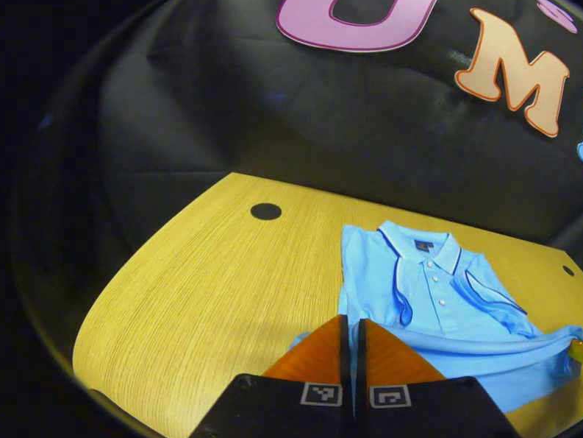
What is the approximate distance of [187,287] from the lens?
0.244 metres

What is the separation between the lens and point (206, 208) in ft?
1.301

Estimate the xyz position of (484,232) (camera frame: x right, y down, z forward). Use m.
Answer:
(0.457, 0.033, 0.425)

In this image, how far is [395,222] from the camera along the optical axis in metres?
0.432

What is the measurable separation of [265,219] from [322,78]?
30.8 cm

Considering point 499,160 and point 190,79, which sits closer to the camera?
point 499,160

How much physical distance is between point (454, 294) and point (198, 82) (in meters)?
0.662

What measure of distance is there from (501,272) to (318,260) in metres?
0.351

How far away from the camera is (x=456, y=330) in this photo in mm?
201

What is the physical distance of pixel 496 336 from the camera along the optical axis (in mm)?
176

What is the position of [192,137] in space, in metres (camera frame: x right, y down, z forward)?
(-0.236, -0.203, 0.471)

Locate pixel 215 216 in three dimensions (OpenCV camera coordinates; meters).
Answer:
(-0.129, -0.005, 0.379)

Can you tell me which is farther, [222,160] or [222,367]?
[222,160]

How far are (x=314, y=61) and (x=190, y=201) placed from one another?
438mm

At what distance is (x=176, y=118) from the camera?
1.462ft

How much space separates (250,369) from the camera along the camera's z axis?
0.544 feet

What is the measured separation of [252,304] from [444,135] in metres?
0.455

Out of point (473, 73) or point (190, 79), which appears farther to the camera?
point (190, 79)

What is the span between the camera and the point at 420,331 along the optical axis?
209mm

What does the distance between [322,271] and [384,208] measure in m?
0.263

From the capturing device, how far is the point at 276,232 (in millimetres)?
355

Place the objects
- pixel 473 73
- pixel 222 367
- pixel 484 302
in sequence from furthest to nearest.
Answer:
pixel 473 73 > pixel 484 302 > pixel 222 367

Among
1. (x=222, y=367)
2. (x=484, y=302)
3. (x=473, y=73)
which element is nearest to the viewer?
(x=222, y=367)
